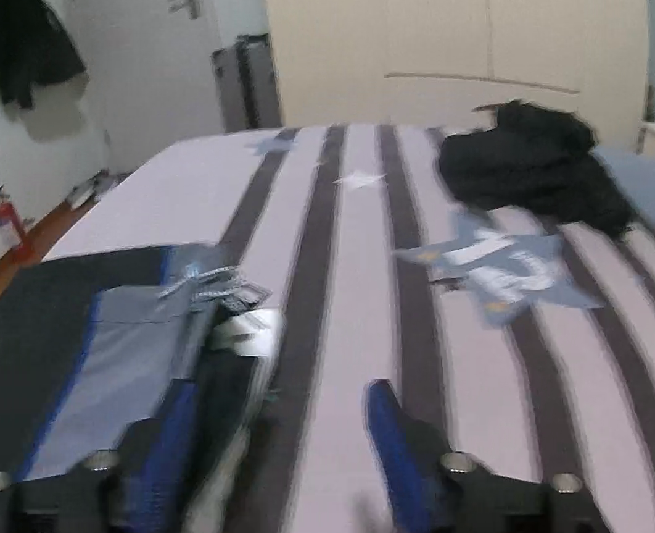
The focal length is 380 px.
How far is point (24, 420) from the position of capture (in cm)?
13.6

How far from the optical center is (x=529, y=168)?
0.475 metres

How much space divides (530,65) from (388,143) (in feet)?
3.122

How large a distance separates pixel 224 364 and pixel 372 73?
51.05 inches

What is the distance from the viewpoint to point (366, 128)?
76.6 centimetres

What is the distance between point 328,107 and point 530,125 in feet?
2.960

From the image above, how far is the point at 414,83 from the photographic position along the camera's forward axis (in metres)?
1.242

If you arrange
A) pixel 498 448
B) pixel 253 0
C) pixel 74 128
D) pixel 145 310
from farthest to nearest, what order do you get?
1. pixel 74 128
2. pixel 253 0
3. pixel 498 448
4. pixel 145 310

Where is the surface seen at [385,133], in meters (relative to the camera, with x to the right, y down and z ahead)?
(0.121, -0.265, 0.731)

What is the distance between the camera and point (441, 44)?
45.10 inches

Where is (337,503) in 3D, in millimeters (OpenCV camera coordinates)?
(10, 140, 197)

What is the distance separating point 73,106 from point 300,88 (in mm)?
1419

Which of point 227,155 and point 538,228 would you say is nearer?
point 538,228

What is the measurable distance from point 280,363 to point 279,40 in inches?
49.10

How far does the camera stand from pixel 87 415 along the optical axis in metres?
0.139

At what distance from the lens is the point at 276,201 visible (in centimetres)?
51.4

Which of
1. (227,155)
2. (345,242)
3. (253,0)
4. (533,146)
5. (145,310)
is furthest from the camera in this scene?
(253,0)

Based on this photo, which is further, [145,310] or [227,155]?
[227,155]

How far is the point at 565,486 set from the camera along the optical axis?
6.3 cm

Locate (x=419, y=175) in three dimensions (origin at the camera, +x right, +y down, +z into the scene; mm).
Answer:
(141, -137, 557)

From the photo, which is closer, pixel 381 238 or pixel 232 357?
pixel 232 357

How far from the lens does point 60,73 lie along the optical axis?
4.700 feet

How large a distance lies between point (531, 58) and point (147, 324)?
1505 millimetres
